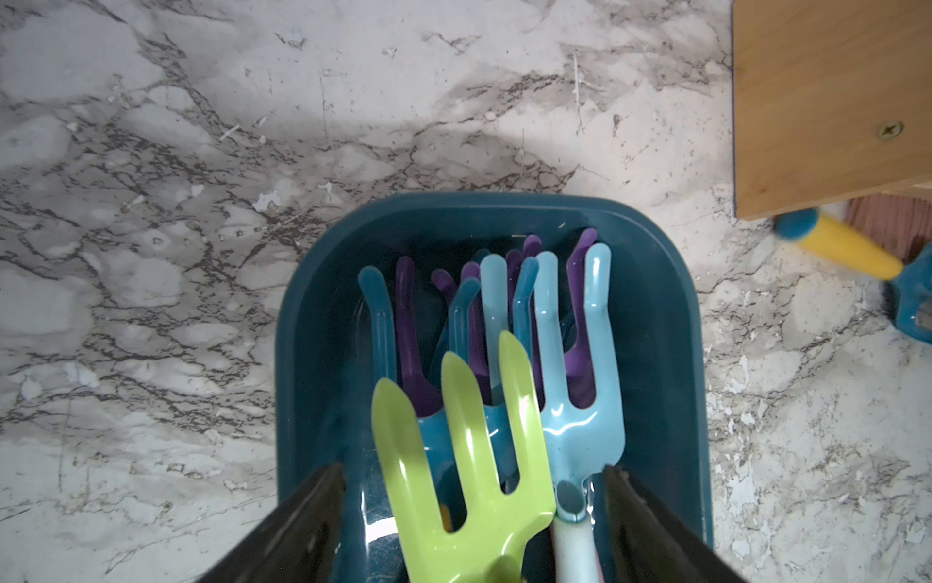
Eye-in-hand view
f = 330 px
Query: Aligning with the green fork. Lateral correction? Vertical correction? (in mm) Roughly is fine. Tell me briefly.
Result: Roughly 2 mm to the right and 43 mm down.
